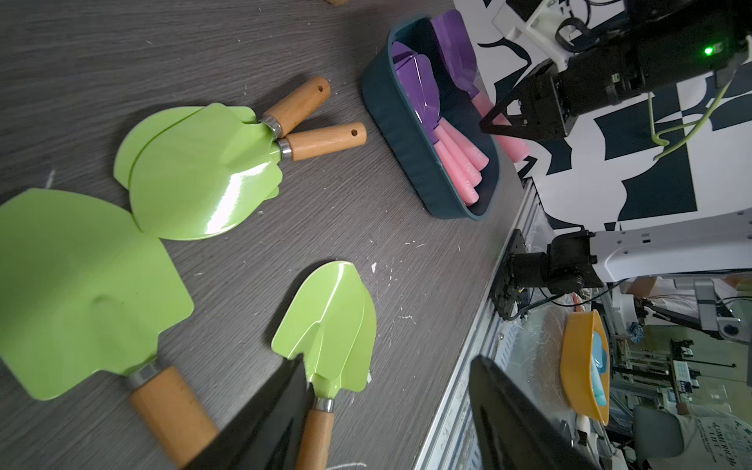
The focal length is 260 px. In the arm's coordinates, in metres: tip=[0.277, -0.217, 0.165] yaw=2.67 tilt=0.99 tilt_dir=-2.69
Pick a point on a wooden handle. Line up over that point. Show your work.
Wooden handle: pixel (170, 410)
Going straight down, the gripper lands at: (253, 336)
Error right in the picture ≈ -0.046 m
Error up in the picture ≈ -0.031 m
Picture right, in the arm's axes = (cos(yaw), sin(yaw)) = (cos(2.67), sin(2.67)) = (-0.891, 0.454)
Picture up, in the arm's axes = (-sin(yaw), cos(yaw)) = (-0.454, -0.891)
Move = error right × picture right + error up × picture up = -0.046 × (-0.891, 0.454) + (-0.031) × (-0.454, -0.891) = (0.055, 0.007) m
Goal = tip + move = (0.277, -0.217) + (0.055, 0.007) = (0.332, -0.210) m
Length of the move = √(0.055² + 0.007²) = 0.055 m
Lined up already (within 0.02 m)? 0.055 ≥ 0.02, so no
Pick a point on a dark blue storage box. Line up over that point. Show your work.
Dark blue storage box: pixel (387, 103)
Going straight down, the gripper lands at: (253, 336)
Error right in the picture ≈ 0.102 m
Error up in the picture ≈ 0.222 m
Picture right, in the arm's axes = (cos(yaw), sin(yaw)) = (cos(2.67), sin(2.67)) = (-0.891, 0.454)
Picture up, in the arm's axes = (-sin(yaw), cos(yaw)) = (-0.454, -0.891)
Move = error right × picture right + error up × picture up = 0.102 × (-0.891, 0.454) + 0.222 × (-0.454, -0.891) = (-0.192, -0.151) m
Goal = tip + move = (0.277, -0.217) + (-0.192, -0.151) = (0.085, -0.368) m
Length of the move = √((-0.192)² + (-0.151)²) = 0.244 m
Lined up already (within 0.02 m)? 0.244 ≥ 0.02, so no
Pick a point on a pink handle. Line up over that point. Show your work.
Pink handle: pixel (476, 157)
Going straight down, the gripper lands at: (253, 336)
Error right in the picture ≈ 0.272 m
Error up in the picture ≈ 0.216 m
Picture right, in the arm's axes = (cos(yaw), sin(yaw)) = (cos(2.67), sin(2.67)) = (-0.891, 0.454)
Picture up, in the arm's axes = (-sin(yaw), cos(yaw)) = (-0.454, -0.891)
Move = error right × picture right + error up × picture up = 0.272 × (-0.891, 0.454) + 0.216 × (-0.454, -0.891) = (-0.340, -0.069) m
Goal = tip + move = (0.277, -0.217) + (-0.340, -0.069) = (-0.063, -0.286) m
Length of the move = √((-0.340)² + (-0.069)²) = 0.347 m
Lined up already (within 0.02 m)? 0.347 ≥ 0.02, so no
